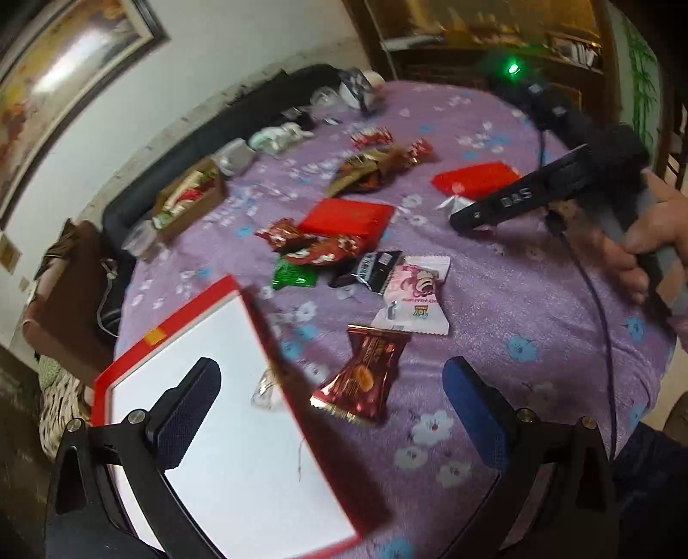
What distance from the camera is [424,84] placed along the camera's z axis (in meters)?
0.547

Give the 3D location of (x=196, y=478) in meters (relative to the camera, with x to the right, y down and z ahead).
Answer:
(-0.110, 0.161, 0.152)

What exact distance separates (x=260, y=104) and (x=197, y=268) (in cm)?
136.7

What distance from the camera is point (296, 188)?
383 millimetres

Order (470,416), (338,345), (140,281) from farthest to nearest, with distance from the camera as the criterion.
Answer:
(140,281)
(338,345)
(470,416)

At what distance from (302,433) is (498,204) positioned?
7.00 inches

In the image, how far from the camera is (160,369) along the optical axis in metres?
0.245

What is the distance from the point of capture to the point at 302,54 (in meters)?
1.292

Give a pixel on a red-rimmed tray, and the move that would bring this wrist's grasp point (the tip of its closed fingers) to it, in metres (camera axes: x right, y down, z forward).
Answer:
(181, 327), offset (-0.171, 0.017, 0.135)

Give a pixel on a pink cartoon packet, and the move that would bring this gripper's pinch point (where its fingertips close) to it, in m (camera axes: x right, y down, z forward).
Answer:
(415,297), offset (0.059, -0.024, 0.050)

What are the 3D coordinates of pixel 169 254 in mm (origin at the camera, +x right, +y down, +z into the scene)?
(-300, -52, 425)

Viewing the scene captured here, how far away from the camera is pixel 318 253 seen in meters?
0.239

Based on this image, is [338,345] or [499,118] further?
[499,118]

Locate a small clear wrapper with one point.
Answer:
(265, 389)

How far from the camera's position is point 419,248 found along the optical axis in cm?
23.4

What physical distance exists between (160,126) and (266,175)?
143.1 centimetres

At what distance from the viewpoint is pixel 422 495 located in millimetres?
111

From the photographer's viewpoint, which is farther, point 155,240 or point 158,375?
point 155,240

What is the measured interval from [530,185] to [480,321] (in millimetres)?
102

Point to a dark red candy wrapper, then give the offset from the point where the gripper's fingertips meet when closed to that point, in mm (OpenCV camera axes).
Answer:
(366, 374), offset (23, 24, 31)

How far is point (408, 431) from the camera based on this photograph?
14.2cm
